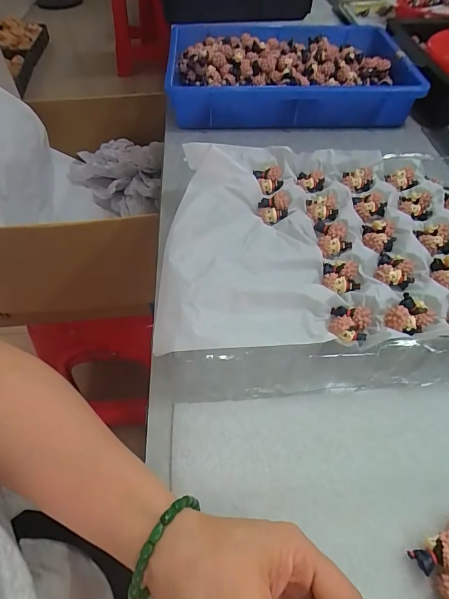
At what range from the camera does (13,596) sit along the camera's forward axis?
238 millimetres

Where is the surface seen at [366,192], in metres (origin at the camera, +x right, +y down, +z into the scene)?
(0.156, -0.118, 0.403)

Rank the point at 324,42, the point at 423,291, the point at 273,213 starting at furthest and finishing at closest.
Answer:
1. the point at 324,42
2. the point at 273,213
3. the point at 423,291

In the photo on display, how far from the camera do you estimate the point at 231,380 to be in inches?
11.88

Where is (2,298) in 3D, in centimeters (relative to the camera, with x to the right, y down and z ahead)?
(-34.8, -0.2, 57.5)

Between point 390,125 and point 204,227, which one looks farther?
point 390,125

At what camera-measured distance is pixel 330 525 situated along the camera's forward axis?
0.781 ft

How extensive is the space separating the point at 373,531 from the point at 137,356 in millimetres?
606

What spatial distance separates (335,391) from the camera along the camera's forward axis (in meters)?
0.299

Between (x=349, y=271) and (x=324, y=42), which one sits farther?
(x=324, y=42)

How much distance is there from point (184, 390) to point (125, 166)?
60.3 cm

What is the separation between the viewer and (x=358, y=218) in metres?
0.370

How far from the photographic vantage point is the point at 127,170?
76.1 cm

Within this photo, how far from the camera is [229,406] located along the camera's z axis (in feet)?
0.938

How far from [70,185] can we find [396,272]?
2.297 ft

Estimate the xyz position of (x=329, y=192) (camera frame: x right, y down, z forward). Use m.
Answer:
(0.114, -0.116, 0.397)

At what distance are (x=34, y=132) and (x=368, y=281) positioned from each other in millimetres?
709

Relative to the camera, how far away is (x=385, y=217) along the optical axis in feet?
1.215

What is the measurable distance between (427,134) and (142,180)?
517 mm

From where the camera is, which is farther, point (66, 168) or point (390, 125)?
point (66, 168)

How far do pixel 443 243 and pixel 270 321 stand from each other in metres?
0.198

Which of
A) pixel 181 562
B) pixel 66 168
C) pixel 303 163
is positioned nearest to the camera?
pixel 181 562

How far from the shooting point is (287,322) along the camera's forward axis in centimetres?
29.1
